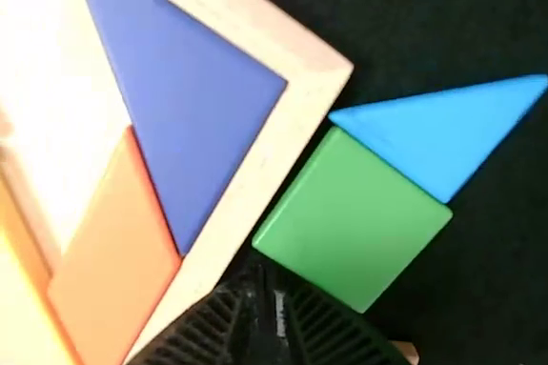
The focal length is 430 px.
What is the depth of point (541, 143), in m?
0.11
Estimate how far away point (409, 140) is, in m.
0.10
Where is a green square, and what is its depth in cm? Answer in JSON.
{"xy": [353, 219], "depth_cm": 11.0}
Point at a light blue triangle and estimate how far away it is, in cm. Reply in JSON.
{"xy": [443, 129], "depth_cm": 10.1}
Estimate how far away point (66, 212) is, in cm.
11.2
